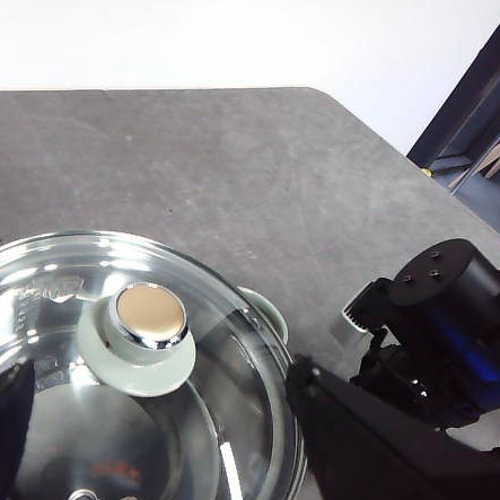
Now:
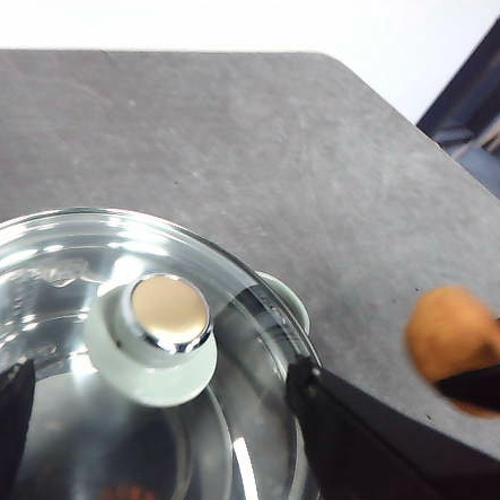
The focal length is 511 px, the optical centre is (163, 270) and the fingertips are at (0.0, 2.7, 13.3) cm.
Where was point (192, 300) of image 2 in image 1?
[170, 304]
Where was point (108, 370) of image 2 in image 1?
[100, 368]
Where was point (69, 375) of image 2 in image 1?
[69, 385]
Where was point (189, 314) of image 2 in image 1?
[168, 316]
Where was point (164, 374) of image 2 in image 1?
[148, 369]
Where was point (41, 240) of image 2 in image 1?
[39, 260]
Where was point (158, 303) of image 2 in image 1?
[141, 308]
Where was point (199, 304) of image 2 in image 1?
[177, 307]
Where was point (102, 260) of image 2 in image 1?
[94, 278]
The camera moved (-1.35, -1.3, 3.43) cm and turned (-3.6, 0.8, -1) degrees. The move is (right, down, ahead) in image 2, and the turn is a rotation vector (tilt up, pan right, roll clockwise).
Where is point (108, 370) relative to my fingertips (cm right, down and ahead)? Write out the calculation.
Match in image 1: (100, 368)
Lens distortion: small
With the camera's turn undone = (100, 368) rotated by (3.6, -0.8, 1) degrees = (92, 334)
Parallax in y = 334 - 370 = -36 px
Pixels from centre = 334 - 270 = 64 px
Depth = (focal length × move down - pixels from centre × move ahead) / parallax = (511 × (-1.3) - 64 × 3.43) / (-36) = (-664.3 - 219.52) / (-36) = -883.82 / (-36) = 24.6 cm
Right of the camera = (x - centre x) × depth / focal length = (108 - 163) × 24.6 / 511 = -2.6 cm
Down from the camera = (y - centre y) × depth / focal length = (370 - 270) × 24.6 / 511 = 4.8 cm
From the fingertips = (right, down, depth) - fingertips = (-2.6, 4.8, 24.6) - (0.0, 2.7, 13.3) = (-2.6, 2.1, 11.3) cm
Between the fingers? no
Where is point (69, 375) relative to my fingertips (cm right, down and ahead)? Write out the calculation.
Match in image 1: (69, 385)
Lens distortion: small
With the camera's turn undone = (69, 385) rotated by (3.6, -0.8, 1) degrees = (61, 350)
Parallax in y = 350 - 375 = -25 px
Pixels from centre = 350 - 270 = 80 px
Depth = (focal length × move down - pixels from centre × move ahead) / parallax = (511 × (-1.3) - 80 × 3.43) / (-25) = (-664.3 - 274.4) / (-25) = -938.7 / (-25) = 37.5 cm
Right of the camera = (x - centre x) × depth / focal length = (69 - 163) × 37.5 / 511 = -6.9 cm
Down from the camera = (y - centre y) × depth / focal length = (375 - 270) × 37.5 / 511 = 7.7 cm
From the fingertips = (right, down, depth) - fingertips = (-6.9, 7.7, 37.5) - (0.0, 2.7, 13.3) = (-6.9, 5.0, 24.2) cm
Between the fingers? no
